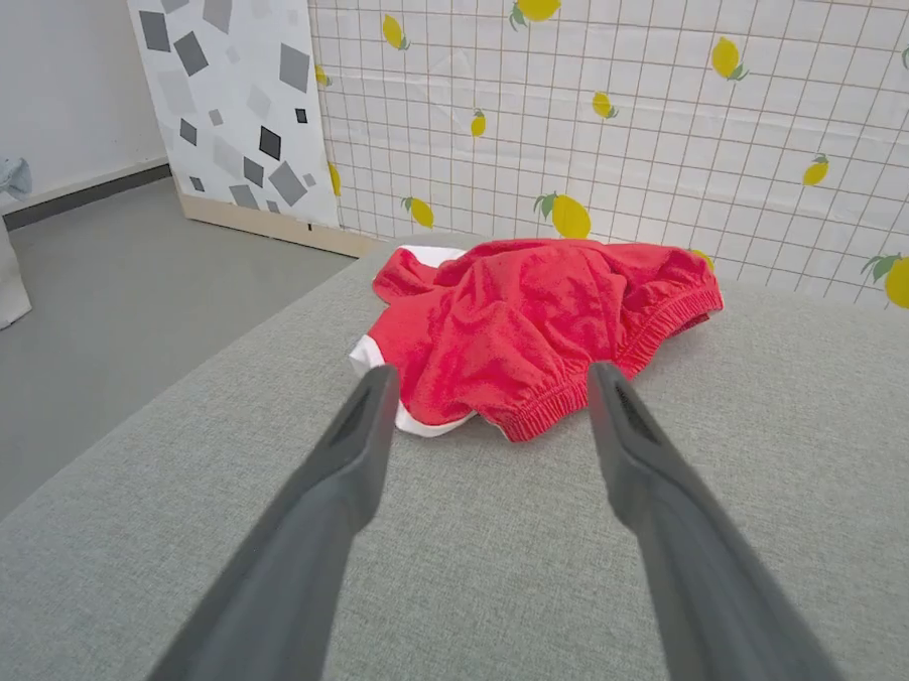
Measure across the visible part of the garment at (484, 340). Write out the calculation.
Real size ~ 17.8 cm
Opposite edges: (360, 340), (662, 340)
Size in pixels = 662 - 360 = 302 px
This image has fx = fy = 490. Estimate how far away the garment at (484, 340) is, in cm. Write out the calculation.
Depth = focal length * real size / size in pixels = 490 * 17.8 / 302 = 28.9 cm
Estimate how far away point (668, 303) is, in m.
0.30
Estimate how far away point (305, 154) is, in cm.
115.5
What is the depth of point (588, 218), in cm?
97.0
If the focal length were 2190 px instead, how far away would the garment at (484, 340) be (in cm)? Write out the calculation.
Depth = focal length * real size / size in pixels = 2190 * 17.8 / 302 = 129.1 cm
